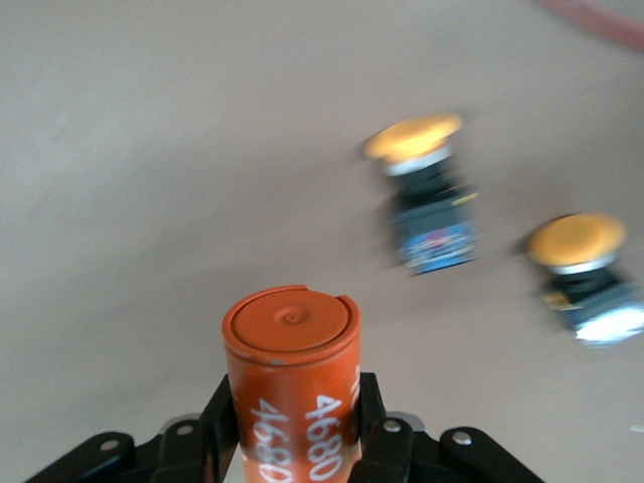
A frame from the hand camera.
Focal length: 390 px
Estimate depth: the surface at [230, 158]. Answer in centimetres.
21.3 centimetres.
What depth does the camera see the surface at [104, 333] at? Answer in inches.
10.4 inches.
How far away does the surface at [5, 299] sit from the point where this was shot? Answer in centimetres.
25.3 centimetres.
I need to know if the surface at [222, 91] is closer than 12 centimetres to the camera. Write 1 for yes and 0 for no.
0
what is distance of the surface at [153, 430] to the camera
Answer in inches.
11.8 inches.
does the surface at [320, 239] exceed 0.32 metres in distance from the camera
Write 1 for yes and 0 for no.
0
